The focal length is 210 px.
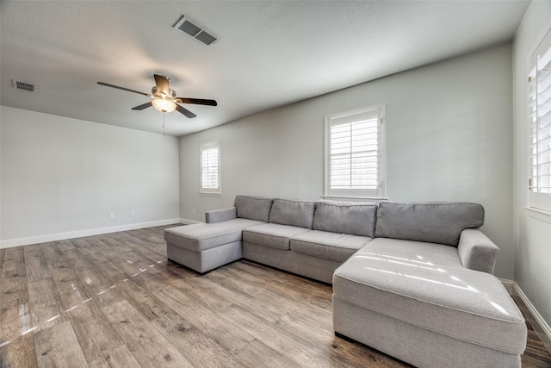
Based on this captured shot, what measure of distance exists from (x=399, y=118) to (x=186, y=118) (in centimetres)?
382

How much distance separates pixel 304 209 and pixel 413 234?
1371 mm

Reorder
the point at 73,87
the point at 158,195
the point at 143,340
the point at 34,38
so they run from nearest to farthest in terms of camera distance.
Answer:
the point at 143,340, the point at 34,38, the point at 73,87, the point at 158,195

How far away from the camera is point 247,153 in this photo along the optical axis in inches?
173

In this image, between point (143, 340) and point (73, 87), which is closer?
point (143, 340)

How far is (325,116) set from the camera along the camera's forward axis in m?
3.27

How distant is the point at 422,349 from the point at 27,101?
5880 millimetres

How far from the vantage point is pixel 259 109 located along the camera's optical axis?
4000 mm

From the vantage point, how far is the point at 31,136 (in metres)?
3.95

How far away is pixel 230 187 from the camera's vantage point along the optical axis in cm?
476

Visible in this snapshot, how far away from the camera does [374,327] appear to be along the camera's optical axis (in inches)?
54.1

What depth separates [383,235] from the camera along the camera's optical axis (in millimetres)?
2398

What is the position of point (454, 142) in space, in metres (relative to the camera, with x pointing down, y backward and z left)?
(-0.46, -2.37, -2.00)

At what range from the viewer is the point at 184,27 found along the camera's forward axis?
6.16 feet

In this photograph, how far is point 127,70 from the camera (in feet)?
8.34

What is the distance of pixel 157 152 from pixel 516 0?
6496mm

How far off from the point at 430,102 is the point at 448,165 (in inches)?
29.8

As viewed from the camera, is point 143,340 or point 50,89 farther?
point 50,89

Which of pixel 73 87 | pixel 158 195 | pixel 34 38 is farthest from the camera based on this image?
pixel 158 195

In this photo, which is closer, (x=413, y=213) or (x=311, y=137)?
(x=413, y=213)

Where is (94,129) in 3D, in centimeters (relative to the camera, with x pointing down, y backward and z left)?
(-119, -464, 398)

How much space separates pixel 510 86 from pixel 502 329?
2.37 meters

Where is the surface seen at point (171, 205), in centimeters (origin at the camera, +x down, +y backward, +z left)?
(61, -600, 294)
